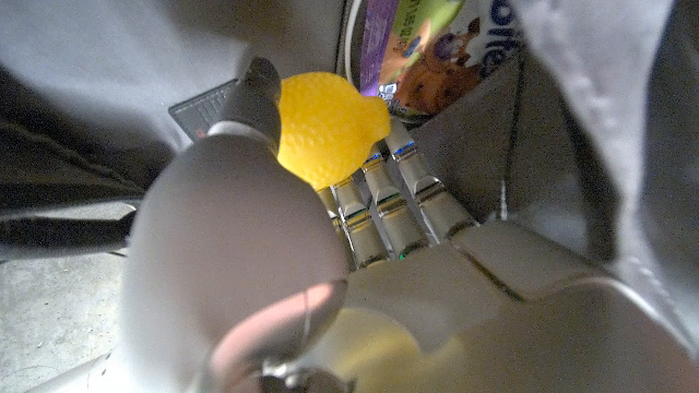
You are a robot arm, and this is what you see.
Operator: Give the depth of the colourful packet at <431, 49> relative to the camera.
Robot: 176 mm
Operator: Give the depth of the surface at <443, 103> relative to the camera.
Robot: 227 mm
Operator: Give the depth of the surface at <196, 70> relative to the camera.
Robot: 136 mm
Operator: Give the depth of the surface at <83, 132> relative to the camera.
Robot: 130 mm
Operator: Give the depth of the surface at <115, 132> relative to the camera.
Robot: 142 mm
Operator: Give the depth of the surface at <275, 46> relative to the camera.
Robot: 141 mm
